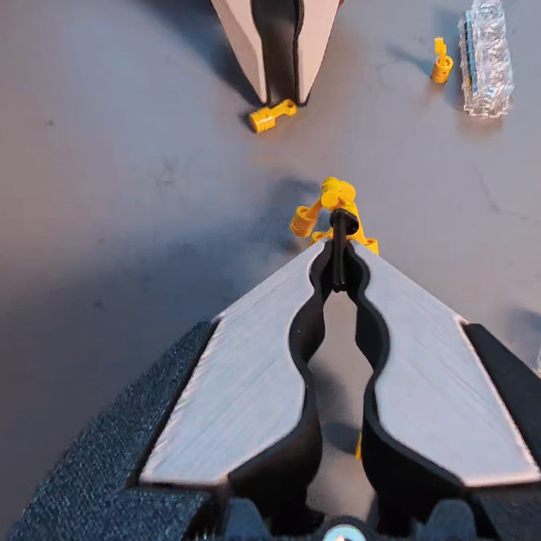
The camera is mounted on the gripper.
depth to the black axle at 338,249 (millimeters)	136
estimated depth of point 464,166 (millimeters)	195
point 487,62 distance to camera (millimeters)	197
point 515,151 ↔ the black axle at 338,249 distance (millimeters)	132
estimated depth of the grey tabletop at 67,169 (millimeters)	214
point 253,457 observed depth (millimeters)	67
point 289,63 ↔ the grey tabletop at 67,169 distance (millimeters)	124
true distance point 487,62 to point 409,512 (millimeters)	216
